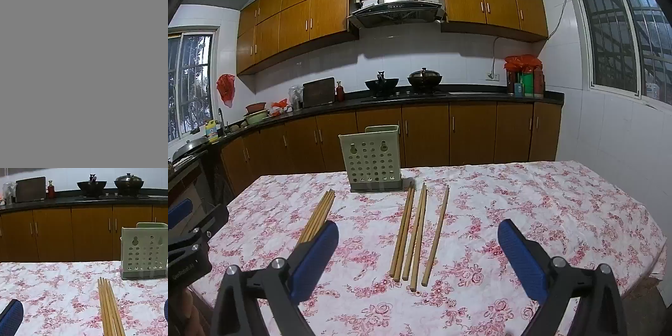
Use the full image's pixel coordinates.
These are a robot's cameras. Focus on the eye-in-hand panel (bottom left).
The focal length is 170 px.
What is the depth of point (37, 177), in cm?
193.7
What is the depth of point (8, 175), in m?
1.948
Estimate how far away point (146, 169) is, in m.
1.892
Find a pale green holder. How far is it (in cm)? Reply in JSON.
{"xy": [145, 251], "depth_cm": 42.9}
